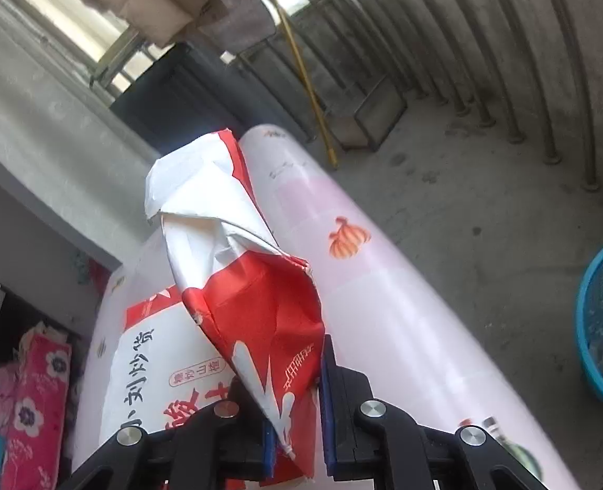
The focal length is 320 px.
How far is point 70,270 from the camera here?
1.762 m

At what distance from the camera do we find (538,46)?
1.513ft

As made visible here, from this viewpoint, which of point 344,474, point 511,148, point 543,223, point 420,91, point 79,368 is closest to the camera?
point 344,474

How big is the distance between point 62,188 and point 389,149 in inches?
45.78

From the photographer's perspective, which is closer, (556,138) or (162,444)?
(162,444)

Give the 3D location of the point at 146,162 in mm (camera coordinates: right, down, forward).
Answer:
(-534, -296, 1004)

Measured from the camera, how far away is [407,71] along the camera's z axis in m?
1.146

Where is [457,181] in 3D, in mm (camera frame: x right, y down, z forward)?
(450, -191, 845)

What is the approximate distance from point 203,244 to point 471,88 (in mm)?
1040

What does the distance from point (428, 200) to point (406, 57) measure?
0.635 m

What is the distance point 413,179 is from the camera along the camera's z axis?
96.7 centimetres

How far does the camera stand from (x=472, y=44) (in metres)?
0.670

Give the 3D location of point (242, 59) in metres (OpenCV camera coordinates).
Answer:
(-0.268, -0.861, 1.293)

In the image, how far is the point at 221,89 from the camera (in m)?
0.992

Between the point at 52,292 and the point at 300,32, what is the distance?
2317 millimetres

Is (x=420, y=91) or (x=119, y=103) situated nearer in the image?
(x=119, y=103)

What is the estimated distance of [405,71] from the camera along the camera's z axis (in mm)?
1164

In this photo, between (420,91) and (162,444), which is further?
(420,91)

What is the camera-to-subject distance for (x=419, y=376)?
0.158m

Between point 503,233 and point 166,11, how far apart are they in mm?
1048

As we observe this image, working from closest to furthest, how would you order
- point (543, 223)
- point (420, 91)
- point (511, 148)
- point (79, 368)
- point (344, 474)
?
point (344, 474) < point (543, 223) < point (511, 148) < point (420, 91) < point (79, 368)

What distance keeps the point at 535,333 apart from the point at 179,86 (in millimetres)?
1196

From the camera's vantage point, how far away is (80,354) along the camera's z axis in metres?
2.041
